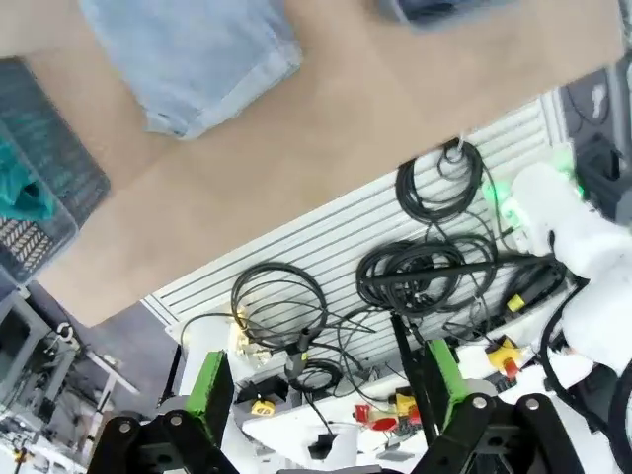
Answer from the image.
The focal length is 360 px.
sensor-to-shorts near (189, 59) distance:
36.7 cm.
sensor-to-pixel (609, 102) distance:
124.1 cm.
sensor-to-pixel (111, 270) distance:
57.8 cm.
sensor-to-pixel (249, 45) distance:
36.6 cm.
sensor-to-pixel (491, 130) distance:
59.8 cm.
